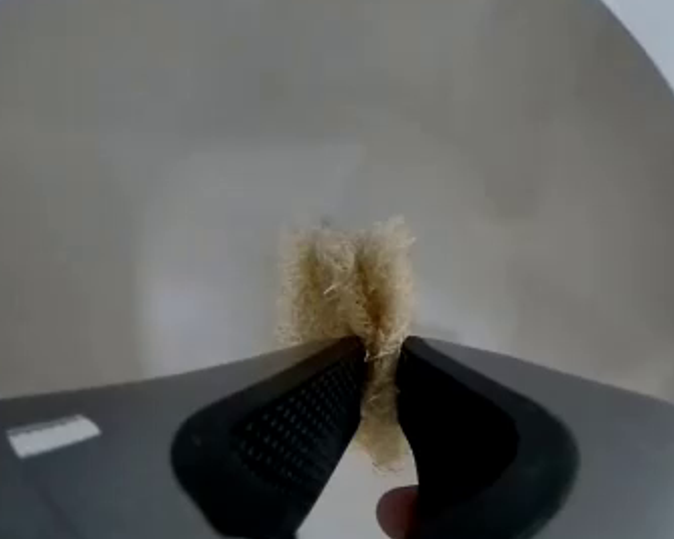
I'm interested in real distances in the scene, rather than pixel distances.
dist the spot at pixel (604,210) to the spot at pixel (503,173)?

About 0.049 m, straight-line.

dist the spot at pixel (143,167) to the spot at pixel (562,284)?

About 0.188 m, straight-line.

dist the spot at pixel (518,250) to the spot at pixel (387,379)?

About 0.079 m, straight-line.

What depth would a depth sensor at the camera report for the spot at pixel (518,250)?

Depth: 0.121 m.

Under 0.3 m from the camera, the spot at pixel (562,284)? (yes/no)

Yes

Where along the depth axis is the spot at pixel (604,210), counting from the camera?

About 0.099 m from the camera.

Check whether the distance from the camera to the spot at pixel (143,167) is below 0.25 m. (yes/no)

Yes

